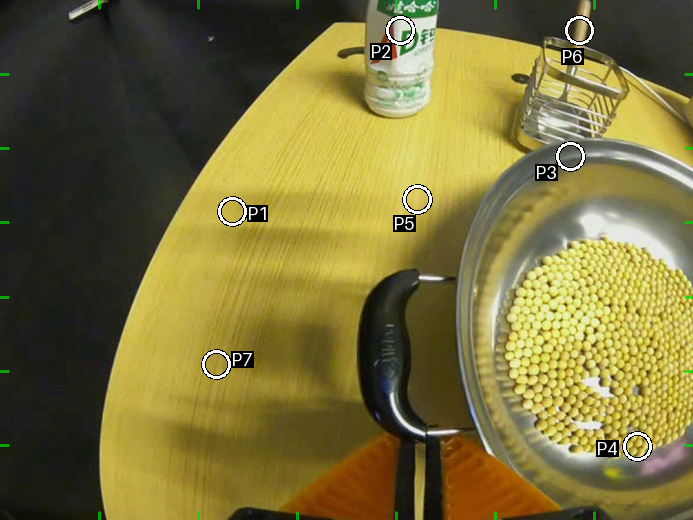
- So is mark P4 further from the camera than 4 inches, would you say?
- Yes.
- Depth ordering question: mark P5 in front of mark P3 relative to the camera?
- No.
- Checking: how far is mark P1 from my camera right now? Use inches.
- Approx. 10.4 inches.
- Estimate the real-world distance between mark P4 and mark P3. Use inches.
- Approx. 8.6 inches.
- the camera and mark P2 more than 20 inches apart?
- No.
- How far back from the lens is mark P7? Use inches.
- Approx. 8.1 inches.
